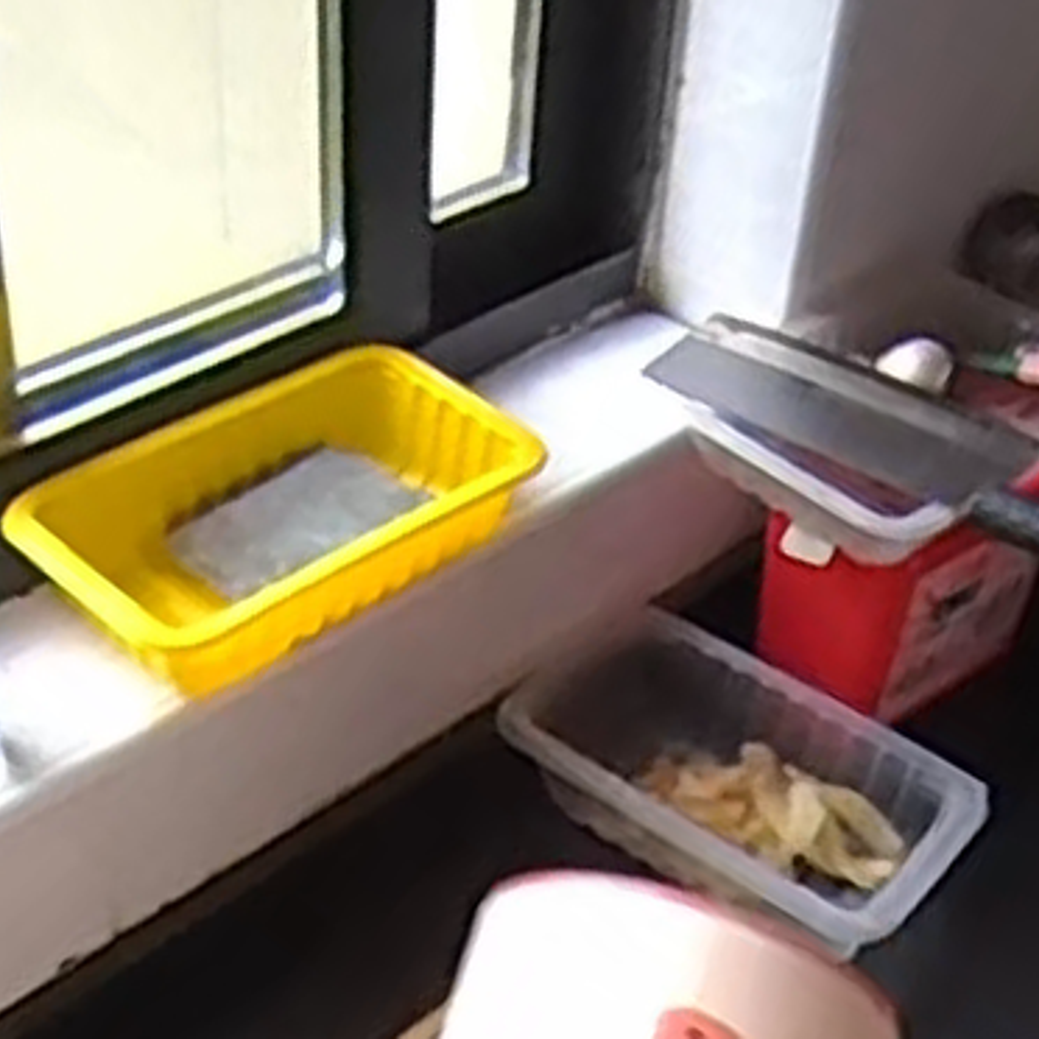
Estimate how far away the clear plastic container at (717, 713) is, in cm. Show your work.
Endpoints: (534, 678), (934, 889)
Physical span ≈ 22.4 cm
Span in the image = √((934 - 534)² + (889 - 678)²) = 452 px
Focal length ≈ 1790 px
Distance = focal length · physical span / span in the image = 1790 · 22.4 / 452 = 88.7 cm
